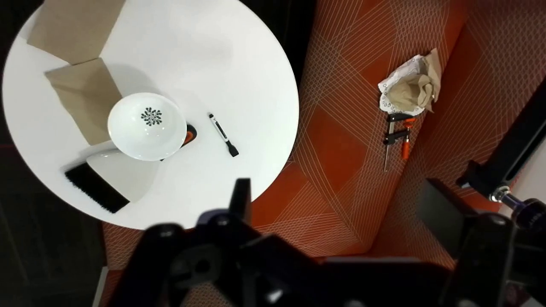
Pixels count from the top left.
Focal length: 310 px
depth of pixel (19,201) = 1397 mm.
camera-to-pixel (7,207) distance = 1397 mm.
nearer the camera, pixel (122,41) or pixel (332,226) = Pixel (122,41).
